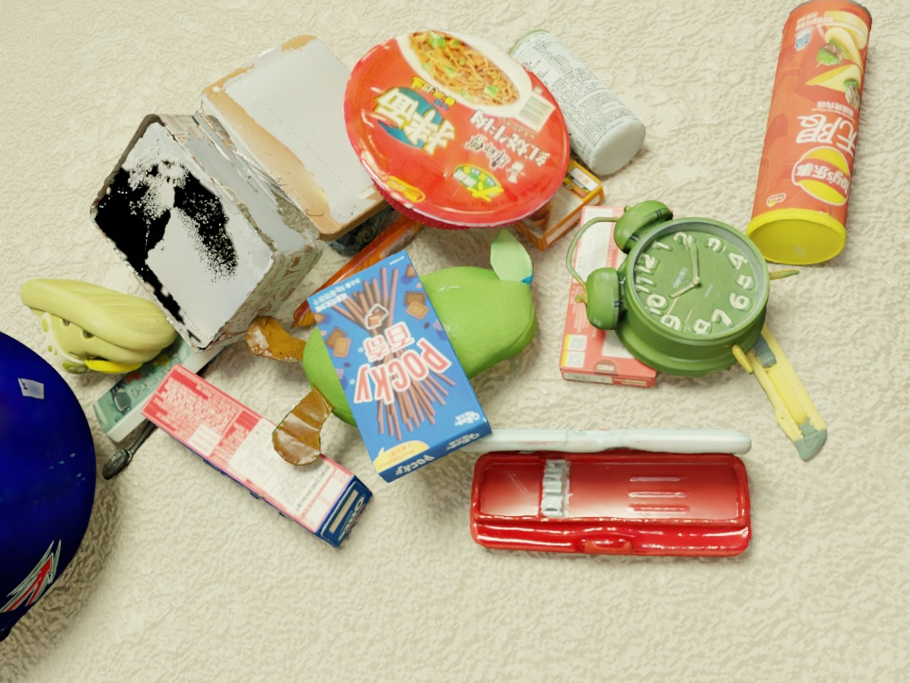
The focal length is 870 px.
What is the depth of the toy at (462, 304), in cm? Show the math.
Edges: (252, 352), (527, 251)
Physical size ≈ 23.8 cm
Size in pixels = √((527 - 252)² + (352 - 251)²) = 293 px
Depth = focal length × physical size / size in pixels = 870 × 23.8 / 293 = 70.7 cm
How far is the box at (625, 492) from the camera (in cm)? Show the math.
Edges: (470, 492), (748, 491)
Physical size ≈ 19.7 cm
Size in pixels = √((748 - 470)² + (492 - 491)²) = 278 px
Depth = focal length × physical size / size in pixels = 870 × 19.7 / 278 = 61.7 cm
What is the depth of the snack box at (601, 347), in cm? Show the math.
Edges: (621, 206), (606, 384)
Physical size ≈ 14.6 cm
Size in pixels = √((621 - 606)² + (384 - 206)²) = 179 px
Depth = focal length × physical size / size in pixels = 870 × 14.6 / 179 = 71.0 cm
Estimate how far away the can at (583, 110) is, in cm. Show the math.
Edges: (514, 42), (631, 160)
Physical size ≈ 14.9 cm
Size in pixels = √((631 - 514)² + (160 - 42)²) = 166 px
Depth = focal length × physical size / size in pixels = 870 × 14.9 / 166 = 78.1 cm
